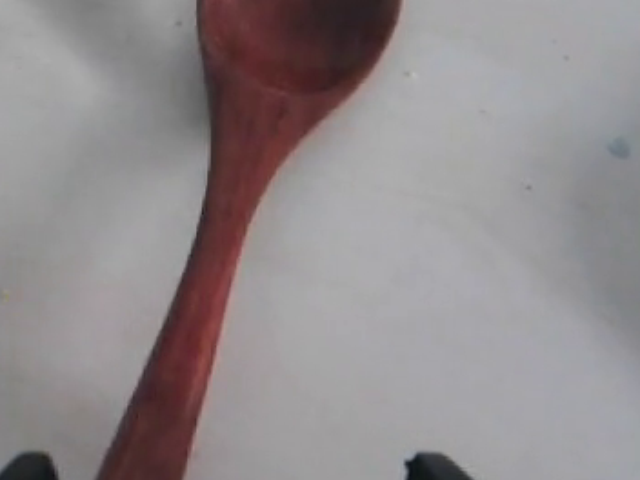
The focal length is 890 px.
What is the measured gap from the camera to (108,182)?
17.7 cm

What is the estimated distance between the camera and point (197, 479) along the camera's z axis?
15.1 centimetres

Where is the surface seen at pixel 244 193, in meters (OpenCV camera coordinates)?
(-0.015, -0.009, 0.175)

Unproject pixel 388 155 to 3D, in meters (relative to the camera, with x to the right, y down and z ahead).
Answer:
(0.014, -0.017, 0.187)

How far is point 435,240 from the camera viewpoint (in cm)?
17.9

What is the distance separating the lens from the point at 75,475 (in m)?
0.149

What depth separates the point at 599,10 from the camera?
211 mm

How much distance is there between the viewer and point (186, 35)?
0.644 ft

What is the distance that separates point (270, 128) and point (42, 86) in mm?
50

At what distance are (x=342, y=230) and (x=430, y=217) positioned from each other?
18 mm

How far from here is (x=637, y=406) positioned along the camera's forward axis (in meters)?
0.167

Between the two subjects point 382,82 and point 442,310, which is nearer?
point 442,310

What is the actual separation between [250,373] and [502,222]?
60mm

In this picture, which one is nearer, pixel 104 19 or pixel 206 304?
pixel 206 304

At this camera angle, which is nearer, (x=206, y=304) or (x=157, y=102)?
(x=206, y=304)

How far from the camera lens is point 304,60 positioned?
0.186 m

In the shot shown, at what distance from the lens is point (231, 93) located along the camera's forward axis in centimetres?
18.1

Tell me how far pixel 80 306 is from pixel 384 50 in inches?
3.28

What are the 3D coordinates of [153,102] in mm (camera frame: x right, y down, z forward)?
(-35, -29, 187)

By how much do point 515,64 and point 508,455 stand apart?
8.7 cm

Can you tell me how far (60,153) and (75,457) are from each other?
0.063 m
